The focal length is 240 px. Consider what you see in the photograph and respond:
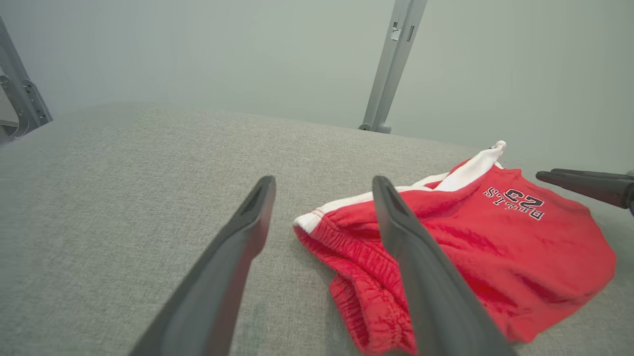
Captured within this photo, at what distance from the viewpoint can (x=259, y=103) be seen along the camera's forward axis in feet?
2.26

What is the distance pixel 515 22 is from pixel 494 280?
0.67 metres

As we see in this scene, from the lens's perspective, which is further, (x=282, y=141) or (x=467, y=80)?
(x=467, y=80)

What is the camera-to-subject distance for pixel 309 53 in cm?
60.4

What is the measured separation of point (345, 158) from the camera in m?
0.30

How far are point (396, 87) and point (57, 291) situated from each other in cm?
70.6

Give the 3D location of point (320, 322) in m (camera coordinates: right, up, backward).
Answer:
(0.001, -0.101, -0.154)

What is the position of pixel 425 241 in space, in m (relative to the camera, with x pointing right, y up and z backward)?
(0.033, -0.023, -0.073)

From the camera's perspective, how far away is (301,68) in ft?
2.06

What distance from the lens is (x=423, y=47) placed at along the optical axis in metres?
0.60

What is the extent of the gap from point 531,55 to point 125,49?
41.15 inches

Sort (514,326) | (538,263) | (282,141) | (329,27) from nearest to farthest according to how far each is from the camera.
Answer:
(514,326) → (538,263) → (282,141) → (329,27)

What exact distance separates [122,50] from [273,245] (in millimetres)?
737

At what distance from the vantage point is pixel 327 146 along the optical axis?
0.32 meters

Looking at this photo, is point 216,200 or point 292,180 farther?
point 292,180

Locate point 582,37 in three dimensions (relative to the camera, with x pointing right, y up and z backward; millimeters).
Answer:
(648, 321, -556)

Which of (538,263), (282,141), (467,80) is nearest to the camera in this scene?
(538,263)

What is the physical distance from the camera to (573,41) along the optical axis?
563 mm

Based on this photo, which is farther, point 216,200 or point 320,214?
point 216,200

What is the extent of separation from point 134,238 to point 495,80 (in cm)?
81.4

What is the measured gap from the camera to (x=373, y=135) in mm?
396

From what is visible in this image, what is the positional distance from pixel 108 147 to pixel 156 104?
138 millimetres

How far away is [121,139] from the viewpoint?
28.1cm
